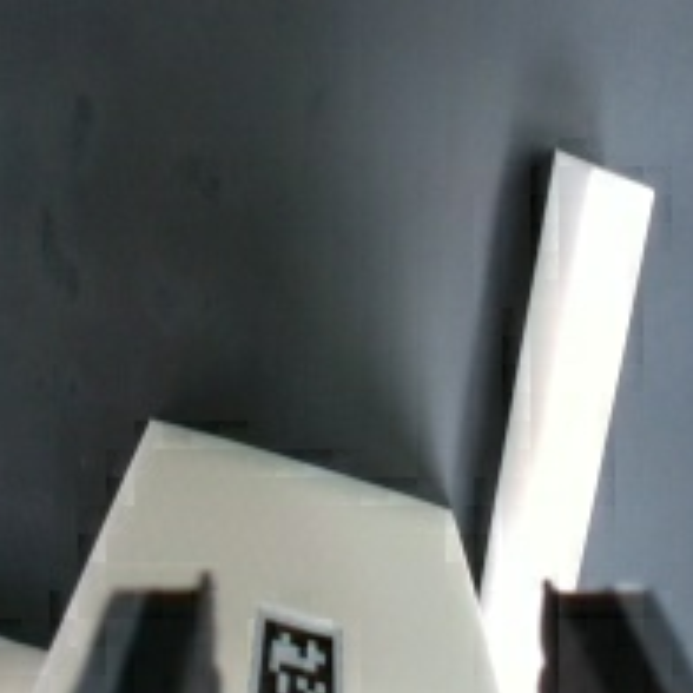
Distance between the surface at 22,684 and the surface at 433,408 please
Reply in plain English.
Straight-line distance, the surface at 22,684 to the surface at 433,408: 0.168 meters.

Compute the depth of the surface at 433,408 in camera coordinates. Use a full sentence.
Measured from the camera, the surface at 433,408 is 0.218 meters away.

how far away is the surface at 450,263 from the surface at 616,549
Use a full sentence.
The real-world distance between the surface at 616,549 and the surface at 450,263 is approximately 0.099 meters.

please estimate depth for the surface at 525,199
Use a full sentence.
Seen from the camera, the surface at 525,199 lies at a depth of 0.206 meters.

Can you tell how far the surface at 616,549 is from the camera? Use a full sentence.
The surface at 616,549 is at a depth of 0.232 meters.

